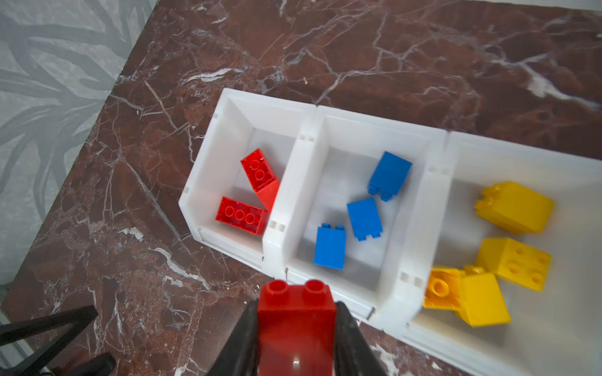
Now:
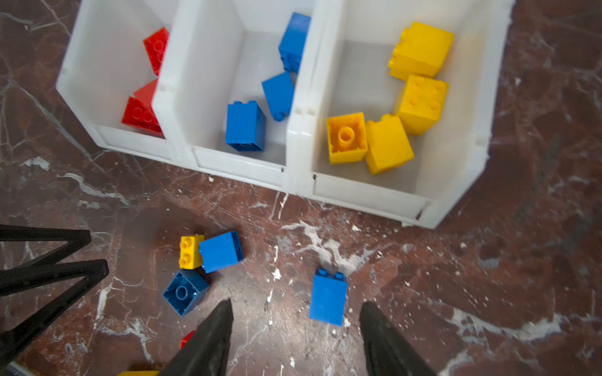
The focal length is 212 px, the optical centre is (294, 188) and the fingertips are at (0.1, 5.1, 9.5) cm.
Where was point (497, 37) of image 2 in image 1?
out of view
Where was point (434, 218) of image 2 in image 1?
out of view
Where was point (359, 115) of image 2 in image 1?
[455, 271]
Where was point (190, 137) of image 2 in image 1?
[285, 259]
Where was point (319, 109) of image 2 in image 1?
[426, 280]
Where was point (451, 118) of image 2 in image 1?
[555, 289]
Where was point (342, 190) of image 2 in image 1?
[434, 343]
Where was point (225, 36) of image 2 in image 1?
[319, 163]
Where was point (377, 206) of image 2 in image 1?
[472, 367]
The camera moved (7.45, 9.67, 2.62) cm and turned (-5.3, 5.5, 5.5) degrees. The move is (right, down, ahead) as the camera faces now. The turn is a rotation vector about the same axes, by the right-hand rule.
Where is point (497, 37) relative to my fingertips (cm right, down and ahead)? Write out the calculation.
In image 1: out of view, so can't triangulate
Estimated depth ~ 14.0 cm
Right of the camera ~ 13.4 cm
Down from the camera ~ -9.3 cm
Offset = (right, down, depth) - fingertips = (13.4, -9.3, 14.0) - (0.1, 5.1, 9.5) = (13.3, -14.4, 4.5) cm
Between the fingers? no
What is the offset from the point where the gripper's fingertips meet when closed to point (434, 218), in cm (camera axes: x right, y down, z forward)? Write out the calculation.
In image 1: out of view, so can't triangulate
Estimated depth ~ 17.1 cm
Right of the camera = (x - centre x) * depth / focal length = (434 - 294) * 17.1 / 212 = 11.3 cm
Down from the camera = (y - centre y) * depth / focal length = (218 - 188) * 17.1 / 212 = 2.4 cm
Offset = (right, down, depth) - fingertips = (11.3, 2.4, 17.1) - (0.1, 5.1, 9.5) = (11.2, -2.7, 7.6) cm
Between the fingers? no
